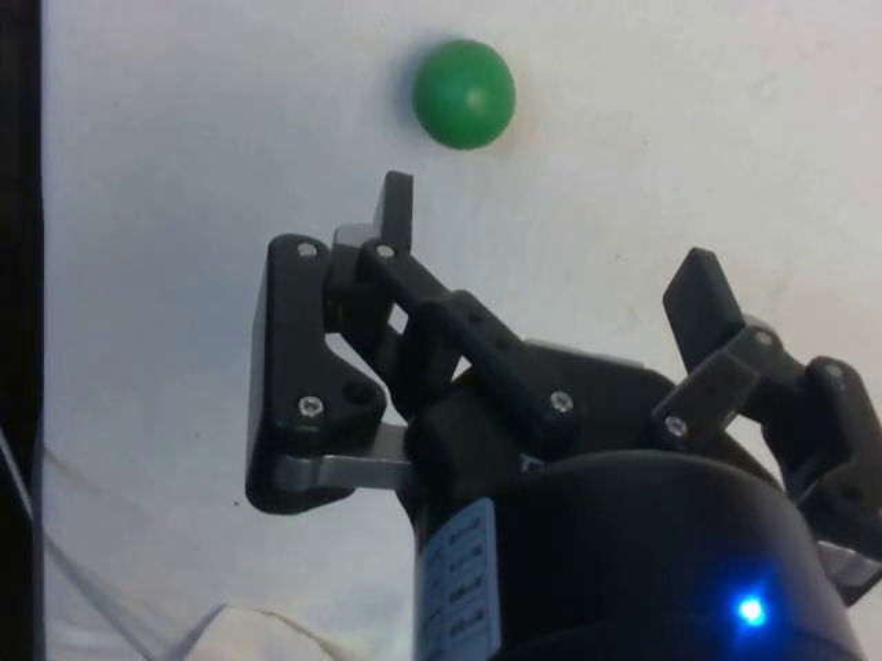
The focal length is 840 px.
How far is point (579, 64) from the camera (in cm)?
36.5
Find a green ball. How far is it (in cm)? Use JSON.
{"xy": [463, 88], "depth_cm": 33.6}
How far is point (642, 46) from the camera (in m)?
0.360
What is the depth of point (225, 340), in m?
0.462
